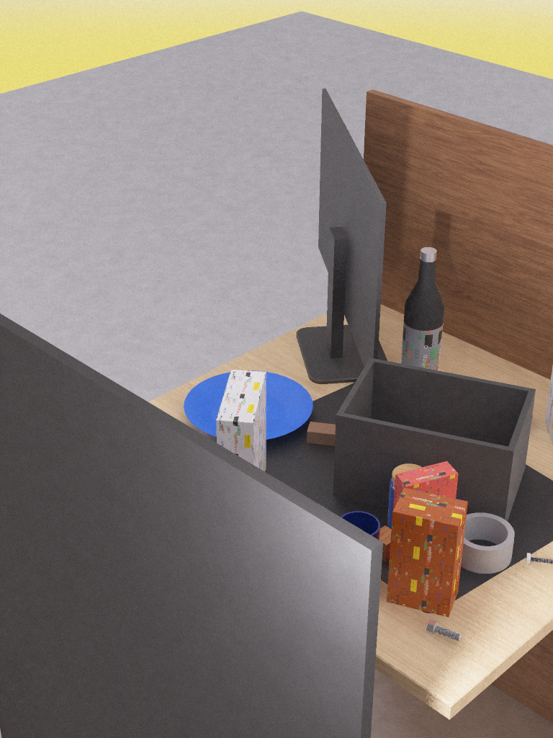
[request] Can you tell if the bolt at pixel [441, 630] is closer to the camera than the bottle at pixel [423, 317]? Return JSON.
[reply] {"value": true}
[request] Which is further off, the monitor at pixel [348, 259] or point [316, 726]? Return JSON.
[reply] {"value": "monitor at pixel [348, 259]"}
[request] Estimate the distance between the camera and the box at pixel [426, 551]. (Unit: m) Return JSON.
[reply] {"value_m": 1.84}
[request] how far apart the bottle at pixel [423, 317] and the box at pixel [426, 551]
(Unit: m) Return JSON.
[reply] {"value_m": 0.62}
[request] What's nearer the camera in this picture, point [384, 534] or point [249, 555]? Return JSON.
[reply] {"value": "point [249, 555]"}
